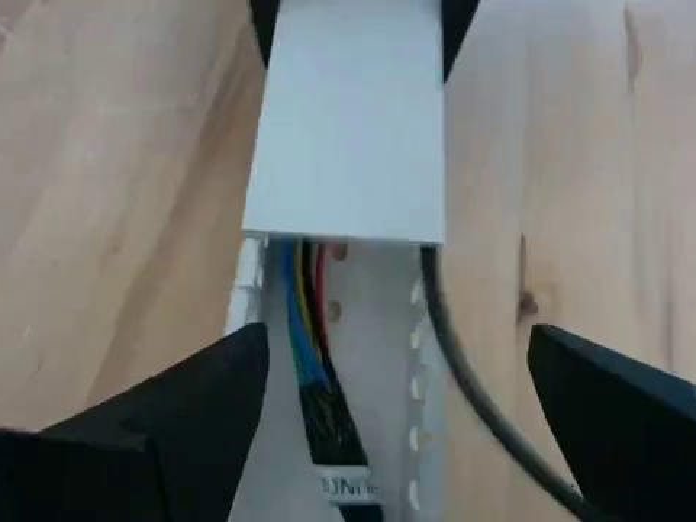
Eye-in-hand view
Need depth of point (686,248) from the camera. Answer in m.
0.185 m.

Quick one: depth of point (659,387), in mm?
73 mm.

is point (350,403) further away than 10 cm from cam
Yes.

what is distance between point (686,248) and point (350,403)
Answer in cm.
14.6 cm.

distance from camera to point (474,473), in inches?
5.9 in.

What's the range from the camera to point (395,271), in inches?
6.8 in.

